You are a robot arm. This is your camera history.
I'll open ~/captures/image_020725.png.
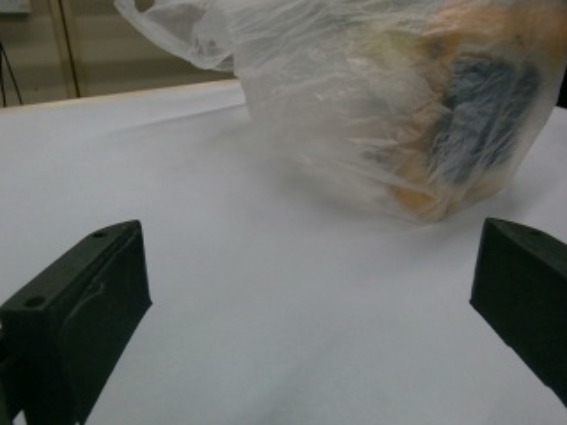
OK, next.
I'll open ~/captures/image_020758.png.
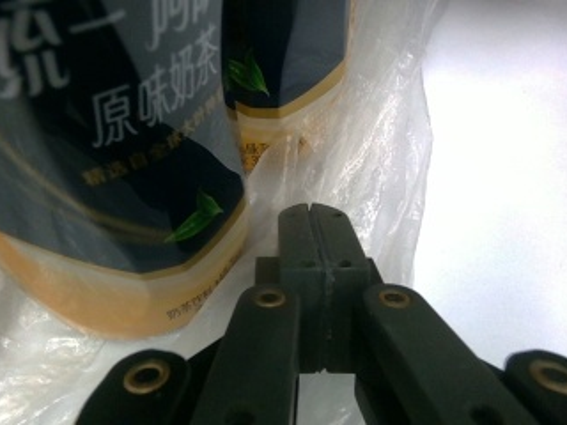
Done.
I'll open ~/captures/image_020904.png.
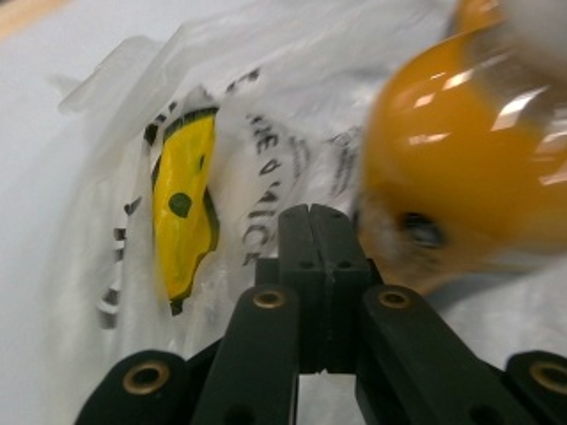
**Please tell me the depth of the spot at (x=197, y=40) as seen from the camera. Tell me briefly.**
294 millimeters, roughly.

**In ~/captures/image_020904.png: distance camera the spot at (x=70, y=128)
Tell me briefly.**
It's 241 millimeters away.

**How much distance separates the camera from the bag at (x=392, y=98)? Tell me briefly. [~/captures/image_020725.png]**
The depth is 217 millimeters.

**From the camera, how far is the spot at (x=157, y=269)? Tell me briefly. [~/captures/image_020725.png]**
About 218 millimeters.

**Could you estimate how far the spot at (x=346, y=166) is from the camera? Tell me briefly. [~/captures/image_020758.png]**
Approximately 119 millimeters.

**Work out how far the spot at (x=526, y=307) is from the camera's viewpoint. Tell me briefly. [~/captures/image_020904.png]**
Depth: 208 millimeters.

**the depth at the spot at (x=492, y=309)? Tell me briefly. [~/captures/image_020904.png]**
205 millimeters.

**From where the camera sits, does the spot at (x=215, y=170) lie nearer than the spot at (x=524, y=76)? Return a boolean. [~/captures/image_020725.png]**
false

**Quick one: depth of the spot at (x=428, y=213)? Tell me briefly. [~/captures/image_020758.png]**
Maybe 127 millimeters.

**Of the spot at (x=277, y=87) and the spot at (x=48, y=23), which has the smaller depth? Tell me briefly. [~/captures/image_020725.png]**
Looks like the spot at (x=277, y=87).

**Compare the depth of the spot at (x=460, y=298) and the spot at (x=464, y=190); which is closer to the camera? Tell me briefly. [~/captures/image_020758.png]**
the spot at (x=460, y=298)

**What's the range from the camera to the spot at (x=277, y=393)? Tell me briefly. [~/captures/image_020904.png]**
Somewhere near 51 millimeters.

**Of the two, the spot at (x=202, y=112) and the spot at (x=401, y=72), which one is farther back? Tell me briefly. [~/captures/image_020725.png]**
The spot at (x=202, y=112) is more distant.

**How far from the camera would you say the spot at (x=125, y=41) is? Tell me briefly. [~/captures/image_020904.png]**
Maybe 287 millimeters.

